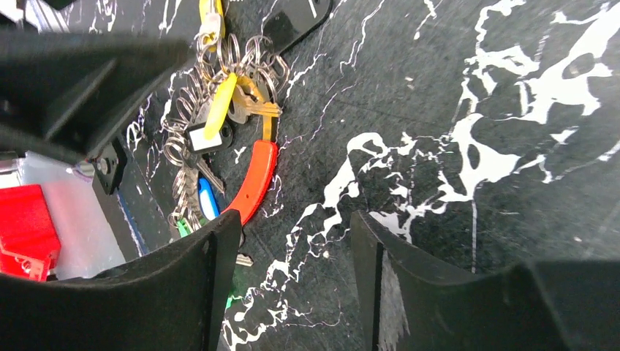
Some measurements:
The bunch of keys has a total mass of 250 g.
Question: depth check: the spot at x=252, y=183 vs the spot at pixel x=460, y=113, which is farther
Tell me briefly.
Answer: It would be the spot at x=252, y=183.

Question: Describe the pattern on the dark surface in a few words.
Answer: Irregular white marble-like veins and speckles

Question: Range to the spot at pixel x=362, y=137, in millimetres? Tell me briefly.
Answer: About 157 millimetres.

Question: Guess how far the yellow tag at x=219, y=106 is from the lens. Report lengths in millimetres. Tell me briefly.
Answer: About 202 millimetres from the camera.

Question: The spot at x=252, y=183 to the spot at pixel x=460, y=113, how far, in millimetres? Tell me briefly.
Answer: That's roughly 127 millimetres.

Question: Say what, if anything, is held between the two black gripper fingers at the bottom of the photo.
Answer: Nothing; the gripper is empty

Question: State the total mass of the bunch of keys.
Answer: 250 g

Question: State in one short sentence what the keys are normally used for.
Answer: Keys are normally used for opening and closing locks.

